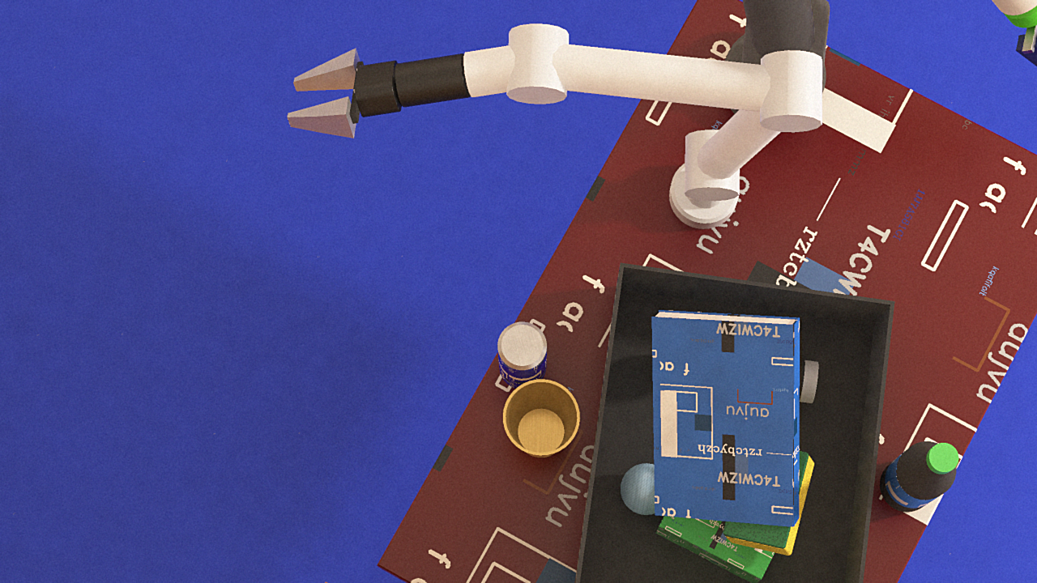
The z-distance from the camera to the cup at 541,417 is 2.48 metres.
From the lens, the book at 726,417 is about 2.31 metres away.
Measured in 3D, the distance from the book at 726,417 to the ball at 639,489 is 0.15 metres.
Measured from the camera, the closer of the point at 169,527 and the ball at 639,489 is the ball at 639,489.
The estimated depth of the bottle at 919,475 from the camera is 2.30 metres.
Along the camera's viewing axis, the point at 950,495 is 3.10 metres out.
